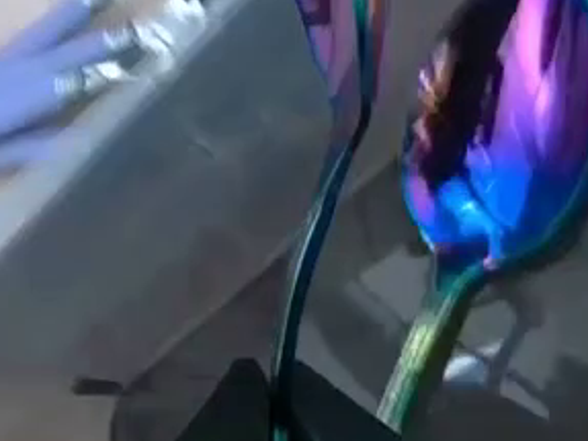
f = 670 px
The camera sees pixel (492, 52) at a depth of one hundred forty-four millimetres.
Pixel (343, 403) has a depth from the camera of eighty-eight millimetres.
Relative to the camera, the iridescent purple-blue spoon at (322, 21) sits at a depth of one hundred twenty-three millimetres.
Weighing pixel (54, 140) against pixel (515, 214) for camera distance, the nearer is pixel (515, 214).
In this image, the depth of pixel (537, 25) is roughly one hundred forty millimetres.
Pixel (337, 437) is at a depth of seventy-six millimetres.
